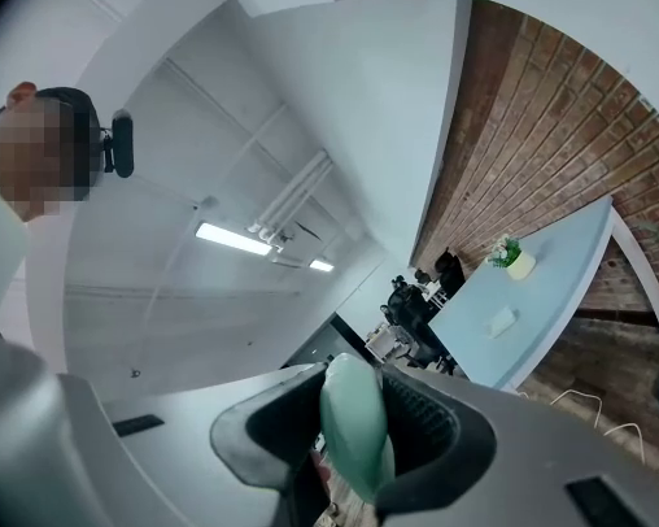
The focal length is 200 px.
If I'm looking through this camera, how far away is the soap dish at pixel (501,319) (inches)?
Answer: ~19.8 in
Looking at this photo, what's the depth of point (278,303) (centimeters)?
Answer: ~558.3 cm
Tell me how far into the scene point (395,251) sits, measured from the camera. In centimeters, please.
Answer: ~432.8 cm
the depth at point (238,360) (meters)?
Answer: ~4.697 m
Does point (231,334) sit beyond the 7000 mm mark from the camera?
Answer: nope
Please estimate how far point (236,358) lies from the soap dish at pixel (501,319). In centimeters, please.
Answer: ~563.7 cm
